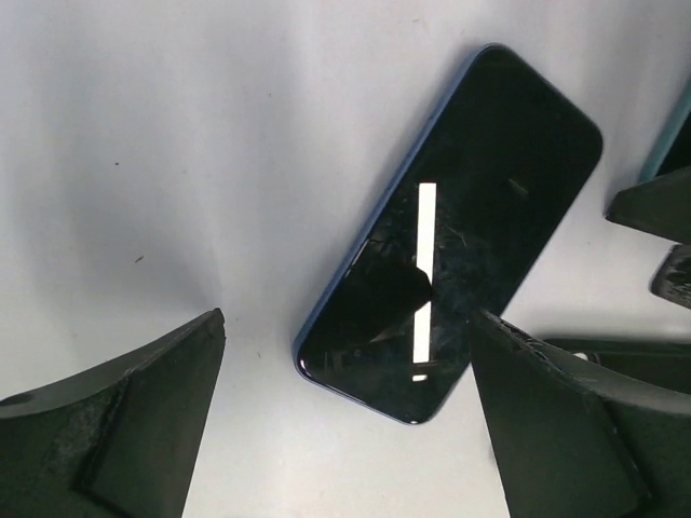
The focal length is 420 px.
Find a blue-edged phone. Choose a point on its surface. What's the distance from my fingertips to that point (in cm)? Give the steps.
Where the fingertips would meet: at (343, 312), depth: about 14.9 cm
Blue-edged phone: at (504, 153), depth: about 16.5 cm
Forward = object depth - fingertip depth = 16.5 - 14.9 = 1.6 cm
Right of the fingertips: about 6.3 cm
Down from the fingertips: about -6.0 cm
Distance = sqrt(forward^2 + right^2 + down^2) = sqrt(1.6^2 + 6.3^2 + (-6.0)^2) = 8.8 cm
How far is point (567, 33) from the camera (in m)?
0.169
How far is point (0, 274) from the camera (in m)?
0.136
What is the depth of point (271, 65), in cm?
14.4
